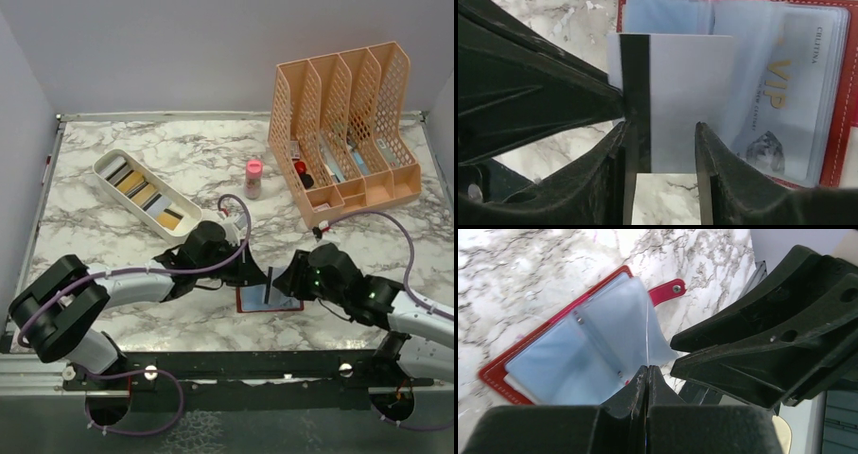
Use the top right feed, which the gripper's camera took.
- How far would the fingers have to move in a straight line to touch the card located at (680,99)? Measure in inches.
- 0.6 in
